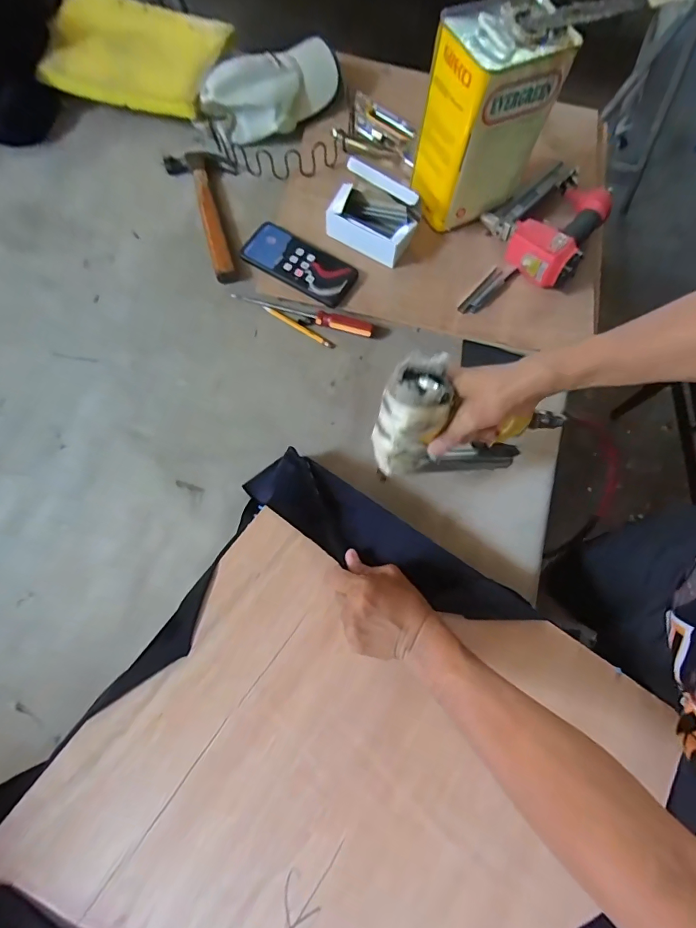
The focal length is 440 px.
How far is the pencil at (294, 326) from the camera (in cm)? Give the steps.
Edge pixels: (263, 305), (334, 346)
Real span parallel to the image plane ~ 12.3 cm
Span in pixels = sqrt((334 - 263)**2 + (346 - 305)**2) = 82 px
Depth = focal length * real span / span in pixels = 440 * 12.3 / 82 = 66.0 cm
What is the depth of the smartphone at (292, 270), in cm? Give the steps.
Edge pixels: (249, 237), (350, 292)
Real span parallel to the image plane ~ 17.0 cm
Span in pixels = sqrt((350 - 249)**2 + (292 - 237)**2) = 115 px
Depth = focal length * real span / span in pixels = 440 * 17.0 / 115 = 65.0 cm
